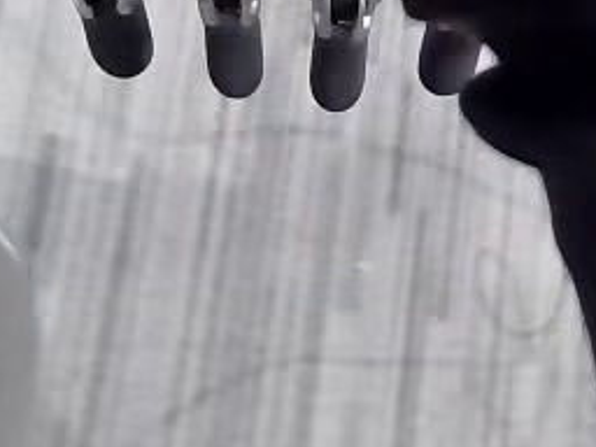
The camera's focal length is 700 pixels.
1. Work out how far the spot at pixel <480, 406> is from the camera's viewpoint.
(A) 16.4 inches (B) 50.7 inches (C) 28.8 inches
(C) 28.8 inches
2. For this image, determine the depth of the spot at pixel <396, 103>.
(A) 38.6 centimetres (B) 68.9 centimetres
(B) 68.9 centimetres
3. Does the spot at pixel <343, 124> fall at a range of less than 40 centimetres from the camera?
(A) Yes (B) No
(B) No
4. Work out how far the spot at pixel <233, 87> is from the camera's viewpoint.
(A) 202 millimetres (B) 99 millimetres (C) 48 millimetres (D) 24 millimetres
(A) 202 millimetres
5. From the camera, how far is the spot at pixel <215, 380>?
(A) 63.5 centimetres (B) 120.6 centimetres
(A) 63.5 centimetres
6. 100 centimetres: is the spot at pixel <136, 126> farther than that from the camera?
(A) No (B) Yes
(A) No
